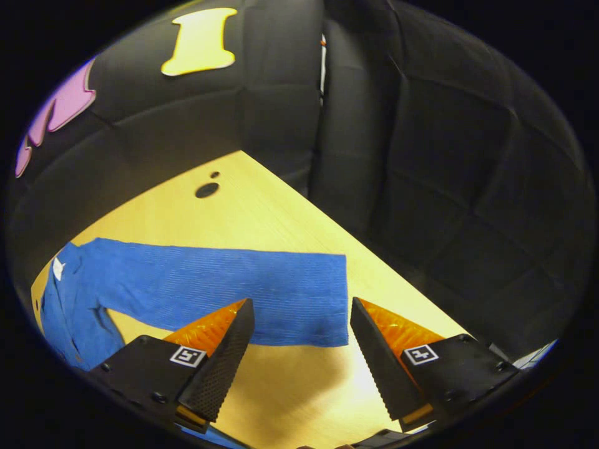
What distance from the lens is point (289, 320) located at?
0.167 m

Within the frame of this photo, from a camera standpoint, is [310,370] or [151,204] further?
[151,204]

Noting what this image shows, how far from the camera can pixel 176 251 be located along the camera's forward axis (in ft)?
0.781

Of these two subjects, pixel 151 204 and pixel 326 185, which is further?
pixel 326 185

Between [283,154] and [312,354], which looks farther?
[283,154]

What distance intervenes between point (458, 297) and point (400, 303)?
667 millimetres

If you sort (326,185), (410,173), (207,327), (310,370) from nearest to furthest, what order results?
(207,327), (310,370), (410,173), (326,185)

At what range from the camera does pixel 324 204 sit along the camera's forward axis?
2.679 ft

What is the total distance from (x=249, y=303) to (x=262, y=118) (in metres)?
0.567

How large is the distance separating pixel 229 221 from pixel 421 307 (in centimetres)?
27.2

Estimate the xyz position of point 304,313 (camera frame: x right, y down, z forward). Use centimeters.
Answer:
(0.5, 9.5, 17.1)

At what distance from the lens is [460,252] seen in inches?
18.71

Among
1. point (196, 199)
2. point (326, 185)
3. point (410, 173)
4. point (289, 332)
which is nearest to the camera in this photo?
point (289, 332)

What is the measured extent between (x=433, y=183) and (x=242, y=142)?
0.562 m

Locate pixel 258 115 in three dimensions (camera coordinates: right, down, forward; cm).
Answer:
(-11.8, -35.8, 49.1)

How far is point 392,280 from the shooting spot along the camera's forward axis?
188 mm

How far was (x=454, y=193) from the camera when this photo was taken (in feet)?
1.361

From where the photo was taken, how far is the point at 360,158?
610 mm

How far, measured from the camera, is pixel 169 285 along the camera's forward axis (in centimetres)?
19.7

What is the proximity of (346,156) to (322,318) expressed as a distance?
60.4 cm

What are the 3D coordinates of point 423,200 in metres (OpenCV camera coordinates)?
(0.366, -0.083, 0.508)

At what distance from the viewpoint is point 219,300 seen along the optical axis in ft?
0.604

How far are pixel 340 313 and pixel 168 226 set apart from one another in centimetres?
29.1
